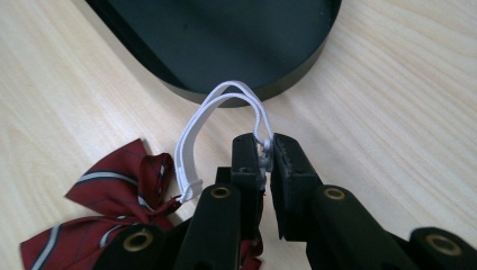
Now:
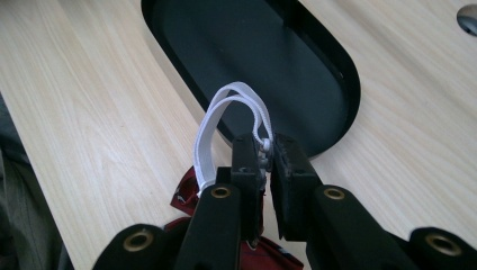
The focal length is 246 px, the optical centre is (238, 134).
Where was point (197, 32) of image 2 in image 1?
out of view
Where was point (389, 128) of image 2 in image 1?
[390, 35]
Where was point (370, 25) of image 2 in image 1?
out of view
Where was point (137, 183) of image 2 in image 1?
[56, 156]
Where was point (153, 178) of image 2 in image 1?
[75, 146]
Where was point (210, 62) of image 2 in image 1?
out of view
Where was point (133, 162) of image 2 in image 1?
[48, 130]
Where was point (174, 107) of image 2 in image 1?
[94, 50]
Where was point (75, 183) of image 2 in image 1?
out of view
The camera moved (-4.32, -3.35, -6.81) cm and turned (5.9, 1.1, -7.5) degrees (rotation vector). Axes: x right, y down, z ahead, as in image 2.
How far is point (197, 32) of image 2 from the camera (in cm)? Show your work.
Match in image 1: out of view, so can't triangulate
Depth ~ 30.0 cm
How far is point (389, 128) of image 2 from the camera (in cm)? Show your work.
Match in image 1: (390, 35)
Lens distortion: small
With the camera's turn undone = (390, 35) rotated by (-5.9, -1.1, 7.5) degrees = (389, 83)
Disparity in y = 83 - 128 = -45 px
Pixels from centre = 83 - 134 = -51 px
Depth = (focal length * move down - pixels from centre * move ahead) / disparity = (246 * (-3.35) - (-51) * (-6.81)) / (-45) = (-824.1 - 347.31) / (-45) = -1171.41 / (-45) = 26.0 cm
